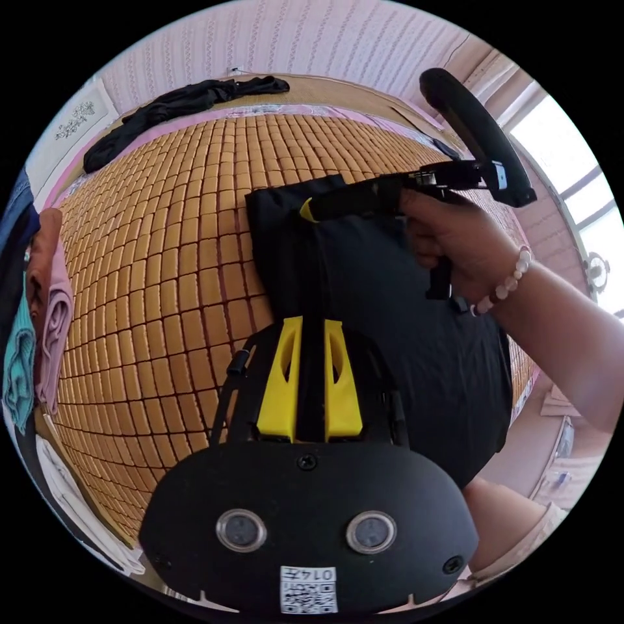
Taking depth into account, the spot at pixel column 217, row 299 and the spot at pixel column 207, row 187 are 19 centimetres apart.
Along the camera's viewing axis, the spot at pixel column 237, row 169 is 23 centimetres out.
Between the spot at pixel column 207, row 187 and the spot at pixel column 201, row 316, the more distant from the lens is the spot at pixel column 207, row 187.
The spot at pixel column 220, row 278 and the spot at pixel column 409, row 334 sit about 25 centimetres from each other.
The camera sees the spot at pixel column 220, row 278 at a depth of 19 centimetres.
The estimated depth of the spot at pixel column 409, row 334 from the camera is 23 centimetres.
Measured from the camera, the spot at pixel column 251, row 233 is 21 centimetres away.
